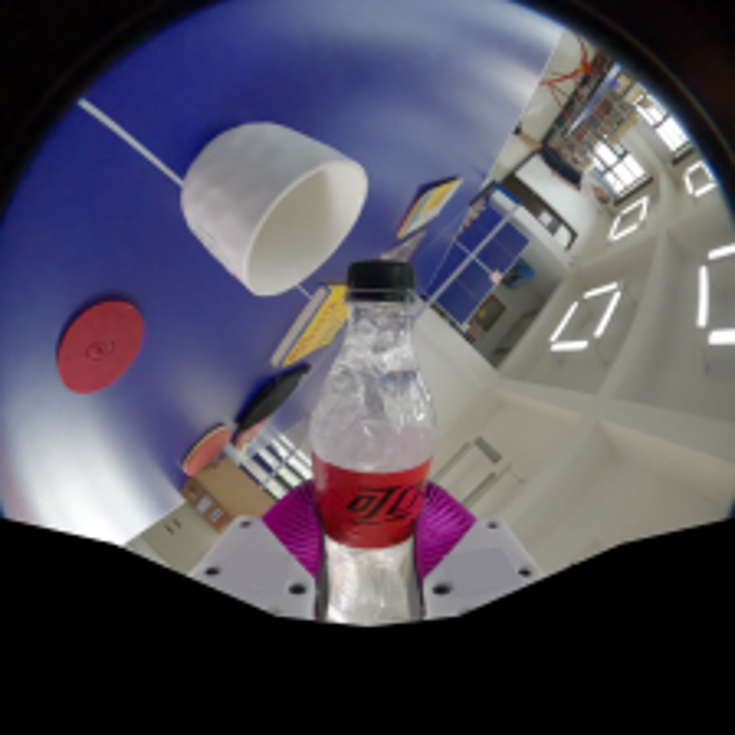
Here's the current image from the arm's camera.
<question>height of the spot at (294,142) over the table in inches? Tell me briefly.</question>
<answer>It's 1.9 inches up.</answer>
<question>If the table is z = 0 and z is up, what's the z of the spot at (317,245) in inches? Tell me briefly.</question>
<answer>Its height is 3.2 inches.</answer>
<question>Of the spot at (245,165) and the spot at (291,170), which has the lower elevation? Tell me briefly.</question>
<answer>The spot at (245,165) is lower.</answer>
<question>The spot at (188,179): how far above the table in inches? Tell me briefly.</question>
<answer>Its height is 0.0 inches.</answer>
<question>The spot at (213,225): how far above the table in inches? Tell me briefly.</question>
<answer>Its height is 2.1 inches.</answer>
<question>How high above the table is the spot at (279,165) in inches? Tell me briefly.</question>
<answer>It's 2.2 inches up.</answer>
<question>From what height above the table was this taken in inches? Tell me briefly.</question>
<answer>The camera is at 6.5 inches.</answer>
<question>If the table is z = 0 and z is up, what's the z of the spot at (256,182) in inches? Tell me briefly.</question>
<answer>It's 2.2 inches up.</answer>
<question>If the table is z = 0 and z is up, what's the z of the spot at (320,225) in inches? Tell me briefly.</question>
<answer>Its height is 2.9 inches.</answer>
